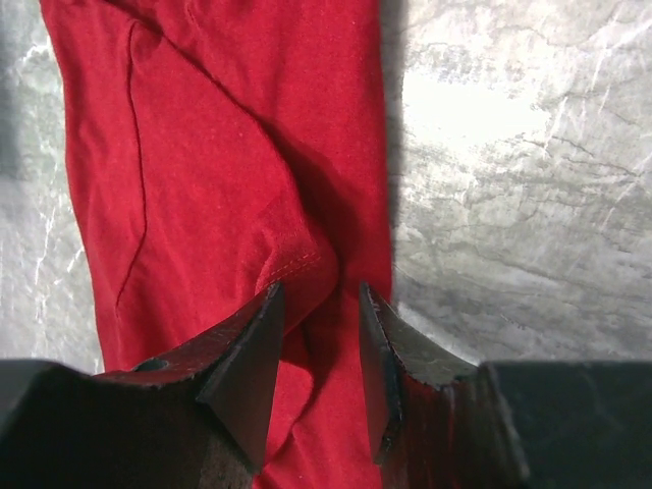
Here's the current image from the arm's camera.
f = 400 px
Could you estimate how far the surface at 546,34 is from the camera in centimetres? 10.8 centimetres
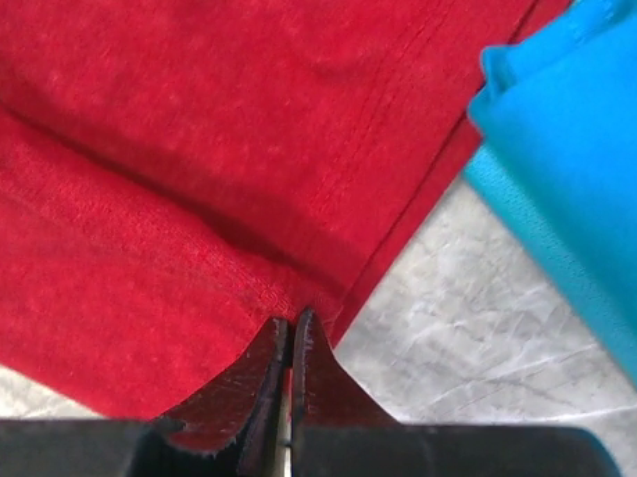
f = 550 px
Could you estimate how far the surface at 583,168 is from the camera in centimetres? 11.2 centimetres
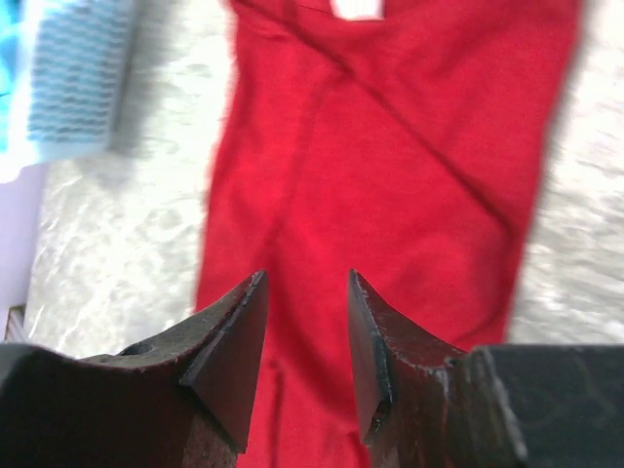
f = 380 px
Could you estimate how far the surface at 37,109 is from the camera in centimetres? 35.1 centimetres
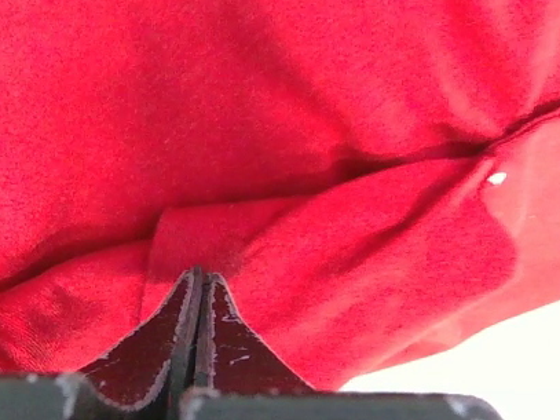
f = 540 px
Could you estimate how far the surface at 529,379 is from the camera in centimetres? 32.5 centimetres
